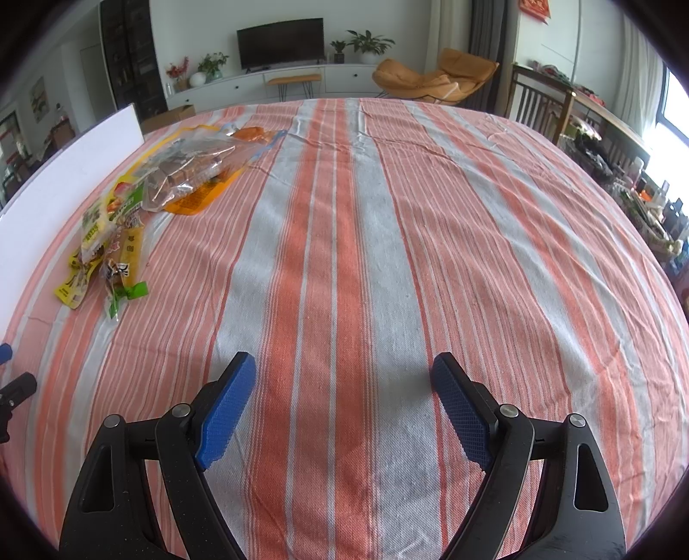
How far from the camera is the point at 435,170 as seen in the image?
239 mm

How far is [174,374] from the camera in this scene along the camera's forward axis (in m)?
0.117

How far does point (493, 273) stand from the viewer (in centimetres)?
15.7

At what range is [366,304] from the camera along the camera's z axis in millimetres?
144

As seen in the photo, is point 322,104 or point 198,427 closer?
point 198,427

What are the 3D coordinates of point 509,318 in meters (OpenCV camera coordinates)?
(0.099, 0.019, 0.134)

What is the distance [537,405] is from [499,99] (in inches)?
100.15

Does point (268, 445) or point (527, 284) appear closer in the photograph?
point (268, 445)

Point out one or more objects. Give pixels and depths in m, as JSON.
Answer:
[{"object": "orange chair", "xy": [435, 80], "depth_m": 1.192}, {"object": "orange-and-grey striped tablecloth", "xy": [388, 259], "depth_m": 0.164}]

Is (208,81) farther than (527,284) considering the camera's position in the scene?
Yes

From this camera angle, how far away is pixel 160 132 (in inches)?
16.64

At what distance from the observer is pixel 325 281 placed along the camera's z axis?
15.3 cm

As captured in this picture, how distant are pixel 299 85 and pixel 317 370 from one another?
272.8 cm

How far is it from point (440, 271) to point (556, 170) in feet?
1.117

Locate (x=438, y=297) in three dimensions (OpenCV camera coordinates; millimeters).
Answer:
(56, 7, 146)

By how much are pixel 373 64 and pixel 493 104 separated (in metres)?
1.195

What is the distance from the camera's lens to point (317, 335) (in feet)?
0.435

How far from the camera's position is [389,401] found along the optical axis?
0.111m
